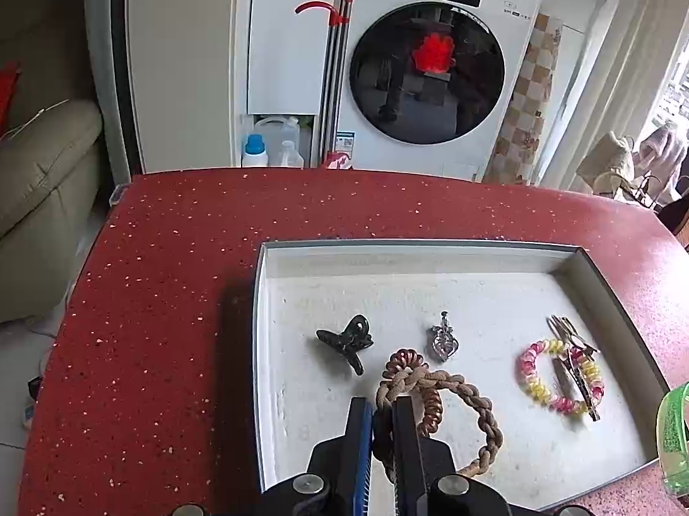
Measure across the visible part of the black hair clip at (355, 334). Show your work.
True size: about 2.7 cm
Edges: (339, 352), (367, 322)
Size in pixels = sqrt((367 - 339)^2 + (352 - 322)^2) = 41 px
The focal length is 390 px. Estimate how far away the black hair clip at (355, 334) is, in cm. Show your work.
Distance from the camera = focal length * true size / size in pixels = 390 * 2.7 / 41 = 25.7 cm
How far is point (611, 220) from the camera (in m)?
0.476
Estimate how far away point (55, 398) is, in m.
0.198
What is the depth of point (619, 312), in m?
0.299
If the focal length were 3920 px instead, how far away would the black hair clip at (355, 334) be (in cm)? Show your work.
Distance from the camera = focal length * true size / size in pixels = 3920 * 2.7 / 41 = 258.1 cm
